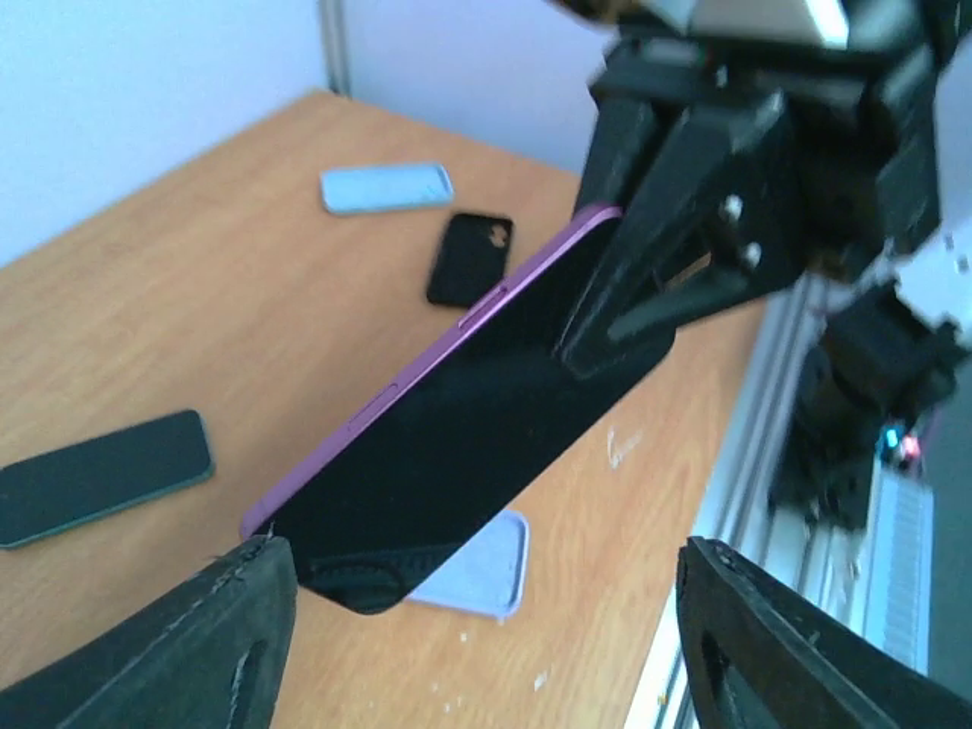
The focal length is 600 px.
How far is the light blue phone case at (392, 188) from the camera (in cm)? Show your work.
Physical size: about 15.5 cm
Endpoints: (323, 193), (452, 184)
Size in pixels = sqrt((452 - 323)^2 + (193 - 184)^2) = 129 px
Distance from the camera = focal length * physical size / size in pixels = 600 * 15.5 / 129 = 72.1 cm
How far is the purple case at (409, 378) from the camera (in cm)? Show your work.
Physical size: about 13.6 cm
Endpoints: (240, 526), (608, 206)
Size in pixels = sqrt((608 - 240)^2 + (526 - 206)^2) = 488 px
Distance from the camera = focal length * physical size / size in pixels = 600 * 13.6 / 488 = 16.7 cm
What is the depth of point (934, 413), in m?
0.54
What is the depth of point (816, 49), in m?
0.14
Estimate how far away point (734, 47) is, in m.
0.16
